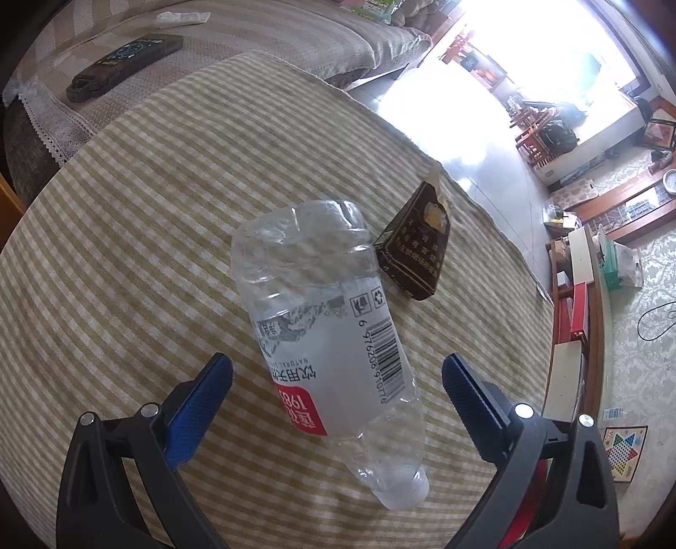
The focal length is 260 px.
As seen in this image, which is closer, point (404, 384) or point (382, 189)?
point (404, 384)

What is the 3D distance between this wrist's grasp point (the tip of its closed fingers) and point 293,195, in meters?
0.102

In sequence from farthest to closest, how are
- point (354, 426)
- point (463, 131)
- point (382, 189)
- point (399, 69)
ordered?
point (463, 131) > point (399, 69) > point (382, 189) > point (354, 426)

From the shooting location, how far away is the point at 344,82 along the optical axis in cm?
52.5

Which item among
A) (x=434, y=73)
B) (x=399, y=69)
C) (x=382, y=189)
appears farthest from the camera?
(x=434, y=73)

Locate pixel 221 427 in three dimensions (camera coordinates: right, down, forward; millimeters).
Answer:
(-59, 72, 107)

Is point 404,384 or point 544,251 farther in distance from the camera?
point 544,251

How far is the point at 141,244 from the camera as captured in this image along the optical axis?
11.3cm

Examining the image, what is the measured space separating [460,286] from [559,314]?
4.738 ft

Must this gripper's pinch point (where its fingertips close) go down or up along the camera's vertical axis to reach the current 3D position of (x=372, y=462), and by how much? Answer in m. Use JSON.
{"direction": "down", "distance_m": 0.046}

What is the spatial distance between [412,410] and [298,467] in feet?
0.235

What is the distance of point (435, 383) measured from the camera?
0.168 metres

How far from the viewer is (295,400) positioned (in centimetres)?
9.0

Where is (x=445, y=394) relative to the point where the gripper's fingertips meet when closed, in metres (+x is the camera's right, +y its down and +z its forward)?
(0.080, 0.047, 0.039)

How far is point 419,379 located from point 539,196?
8.331 ft

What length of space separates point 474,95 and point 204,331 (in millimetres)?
3156

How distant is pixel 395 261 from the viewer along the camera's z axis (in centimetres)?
16.0

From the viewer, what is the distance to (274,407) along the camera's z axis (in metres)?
0.122

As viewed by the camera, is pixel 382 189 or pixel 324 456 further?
pixel 382 189

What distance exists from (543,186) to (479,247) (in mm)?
2822

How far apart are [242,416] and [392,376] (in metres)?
0.078

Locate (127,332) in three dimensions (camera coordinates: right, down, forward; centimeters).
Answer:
(-10.8, 2.4, 9.9)

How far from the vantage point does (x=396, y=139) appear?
0.755 feet

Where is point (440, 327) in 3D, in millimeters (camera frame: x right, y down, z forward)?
(76, 32, 183)

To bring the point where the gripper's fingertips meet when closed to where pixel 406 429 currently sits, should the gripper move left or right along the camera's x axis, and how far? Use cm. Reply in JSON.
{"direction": "right", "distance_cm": 3.2}

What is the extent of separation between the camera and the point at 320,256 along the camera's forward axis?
9.0 cm

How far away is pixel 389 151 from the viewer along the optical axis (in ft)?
0.715
